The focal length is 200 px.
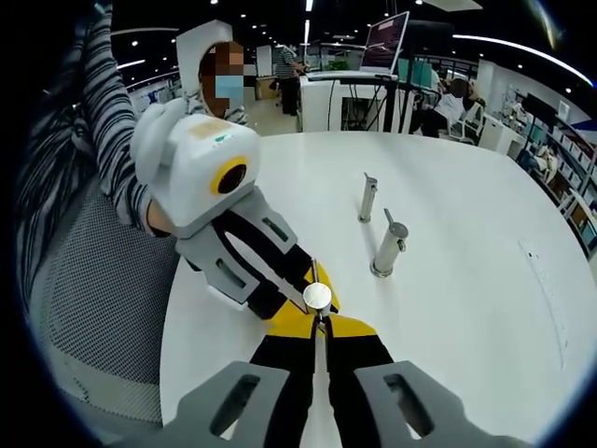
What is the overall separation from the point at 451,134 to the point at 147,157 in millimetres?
2663

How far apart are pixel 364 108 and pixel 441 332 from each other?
8.469 ft

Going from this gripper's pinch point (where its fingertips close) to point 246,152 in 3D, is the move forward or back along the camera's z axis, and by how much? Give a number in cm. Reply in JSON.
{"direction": "back", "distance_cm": 2.6}

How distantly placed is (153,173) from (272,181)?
0.860 ft

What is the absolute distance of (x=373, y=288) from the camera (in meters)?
0.194

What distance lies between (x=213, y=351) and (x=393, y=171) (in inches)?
15.86

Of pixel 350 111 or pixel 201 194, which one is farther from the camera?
pixel 350 111

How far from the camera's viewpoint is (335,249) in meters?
0.232

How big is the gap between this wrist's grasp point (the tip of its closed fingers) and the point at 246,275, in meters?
0.056

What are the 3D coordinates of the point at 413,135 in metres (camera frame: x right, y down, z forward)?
(0.322, -0.289, 0.509)

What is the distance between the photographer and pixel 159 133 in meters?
0.071

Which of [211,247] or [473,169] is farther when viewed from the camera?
[473,169]

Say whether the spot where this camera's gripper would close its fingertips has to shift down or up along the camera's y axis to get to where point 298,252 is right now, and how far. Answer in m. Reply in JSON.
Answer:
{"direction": "up", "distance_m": 0.042}

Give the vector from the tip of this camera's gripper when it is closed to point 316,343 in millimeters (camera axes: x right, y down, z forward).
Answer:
(1, 43, 33)

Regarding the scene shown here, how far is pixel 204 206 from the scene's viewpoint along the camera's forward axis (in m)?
0.104

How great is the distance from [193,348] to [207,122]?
20.1cm

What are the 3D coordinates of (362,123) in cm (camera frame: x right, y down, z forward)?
(66.9, -135.3, 224.6)

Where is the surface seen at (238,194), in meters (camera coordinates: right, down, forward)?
(-0.054, -0.025, 0.139)

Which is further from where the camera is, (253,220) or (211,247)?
(253,220)

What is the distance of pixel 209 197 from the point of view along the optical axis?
0.330 ft

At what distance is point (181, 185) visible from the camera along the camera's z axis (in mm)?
82

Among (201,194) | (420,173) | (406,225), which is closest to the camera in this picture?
(201,194)

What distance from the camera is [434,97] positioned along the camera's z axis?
5.447 ft

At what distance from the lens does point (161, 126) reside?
71 millimetres

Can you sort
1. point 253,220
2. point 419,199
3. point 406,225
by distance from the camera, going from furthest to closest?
point 419,199
point 406,225
point 253,220

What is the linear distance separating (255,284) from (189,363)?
0.419 feet

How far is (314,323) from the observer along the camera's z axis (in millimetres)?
102
